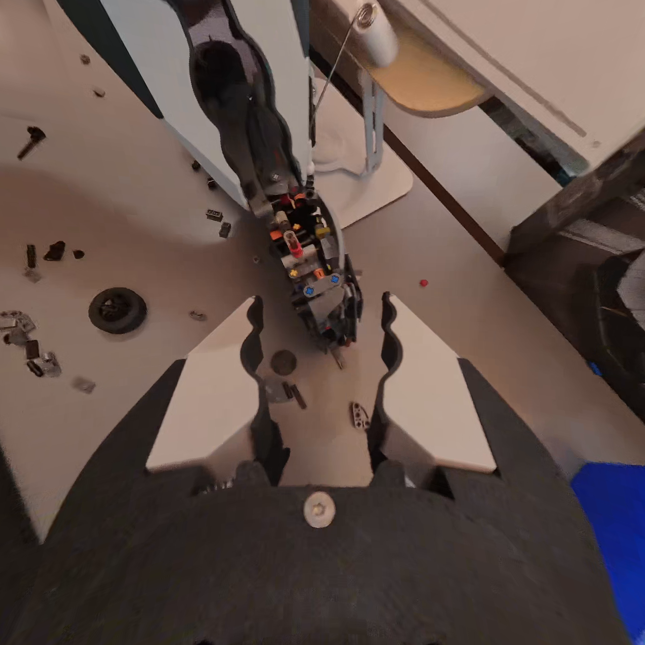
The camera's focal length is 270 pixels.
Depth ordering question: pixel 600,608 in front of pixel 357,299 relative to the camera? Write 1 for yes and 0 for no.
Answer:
1
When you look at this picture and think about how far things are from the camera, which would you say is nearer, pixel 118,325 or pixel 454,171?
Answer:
pixel 118,325
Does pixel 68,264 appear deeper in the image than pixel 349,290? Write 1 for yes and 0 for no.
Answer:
1
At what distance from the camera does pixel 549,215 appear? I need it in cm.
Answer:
28.3 cm
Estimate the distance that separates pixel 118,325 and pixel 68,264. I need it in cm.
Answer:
9.5 cm
